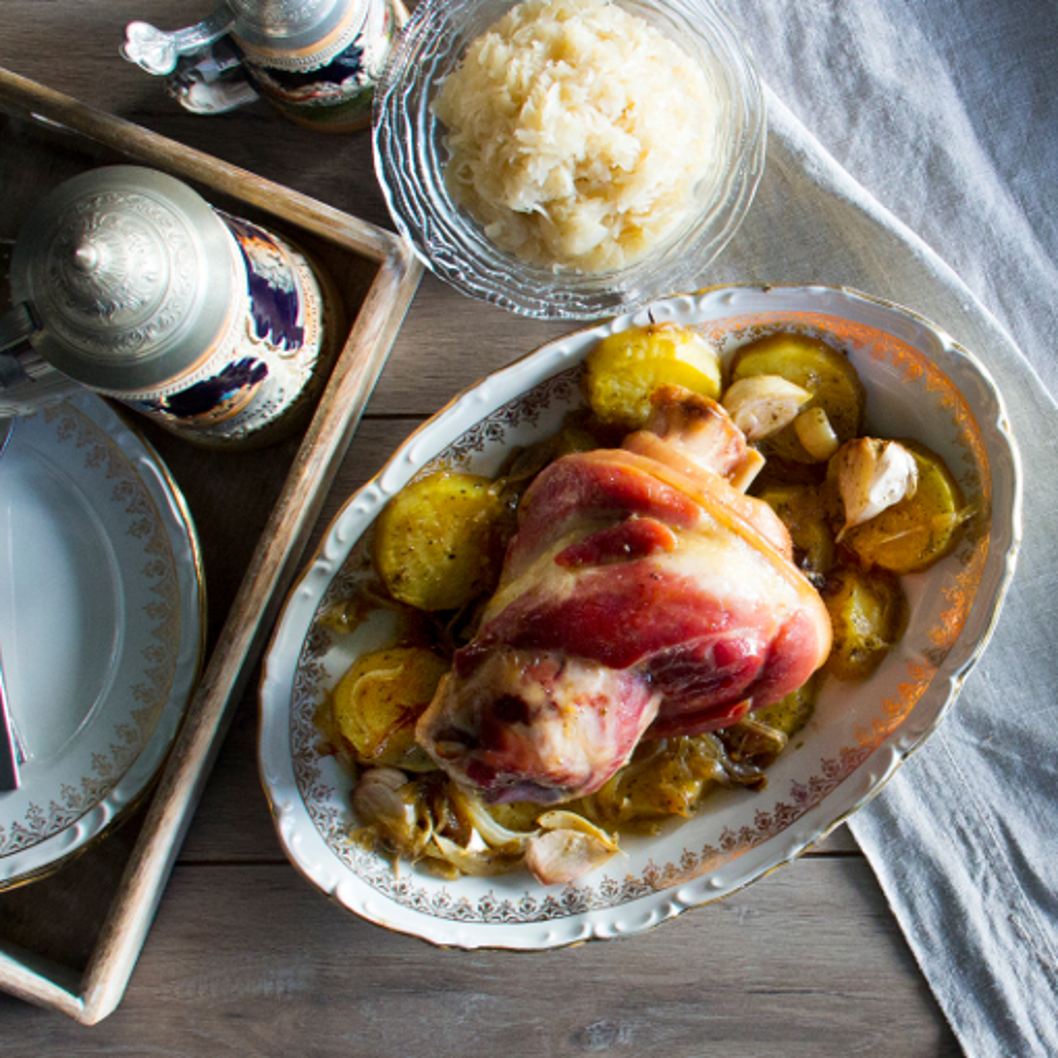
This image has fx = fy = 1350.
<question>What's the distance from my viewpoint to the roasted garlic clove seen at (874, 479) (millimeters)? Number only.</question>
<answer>546</answer>
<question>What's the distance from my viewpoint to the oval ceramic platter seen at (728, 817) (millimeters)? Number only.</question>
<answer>581</answer>
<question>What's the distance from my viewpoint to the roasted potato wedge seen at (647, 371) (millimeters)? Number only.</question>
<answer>554</answer>
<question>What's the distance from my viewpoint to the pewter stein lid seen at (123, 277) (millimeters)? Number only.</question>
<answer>488</answer>
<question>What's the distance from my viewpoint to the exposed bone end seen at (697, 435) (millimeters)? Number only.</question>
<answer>530</answer>
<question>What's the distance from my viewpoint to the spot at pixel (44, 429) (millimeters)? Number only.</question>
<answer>613</answer>
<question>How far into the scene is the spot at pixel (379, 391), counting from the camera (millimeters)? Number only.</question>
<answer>620</answer>
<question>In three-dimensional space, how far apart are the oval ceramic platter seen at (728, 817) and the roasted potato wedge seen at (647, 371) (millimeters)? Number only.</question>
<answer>195</answer>
